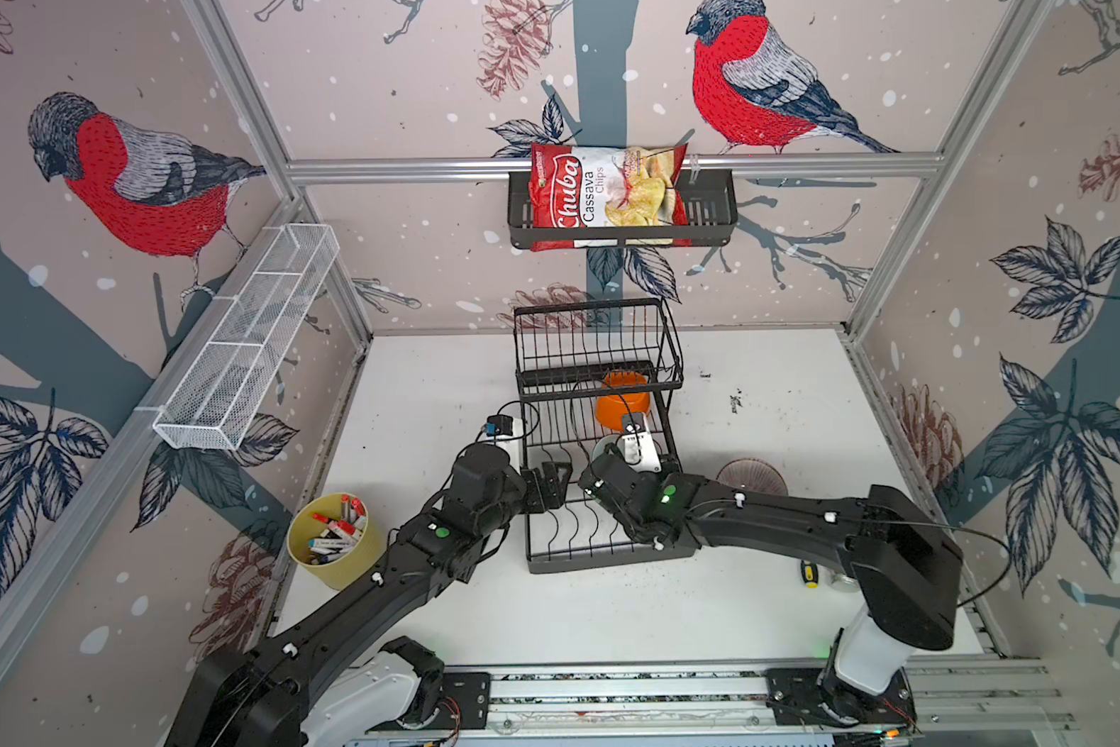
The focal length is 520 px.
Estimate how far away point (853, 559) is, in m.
0.453
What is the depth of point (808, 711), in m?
0.730
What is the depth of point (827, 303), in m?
1.224
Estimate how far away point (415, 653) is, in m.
0.669
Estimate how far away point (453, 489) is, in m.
0.626
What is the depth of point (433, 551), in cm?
58.2
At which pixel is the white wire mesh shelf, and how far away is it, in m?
(286, 273), 0.897 m
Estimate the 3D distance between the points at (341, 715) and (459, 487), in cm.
24.8
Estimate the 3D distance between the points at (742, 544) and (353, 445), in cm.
79.8
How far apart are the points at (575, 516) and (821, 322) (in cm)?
79.8
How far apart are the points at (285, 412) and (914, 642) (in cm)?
102.3
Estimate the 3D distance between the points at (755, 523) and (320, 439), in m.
0.933
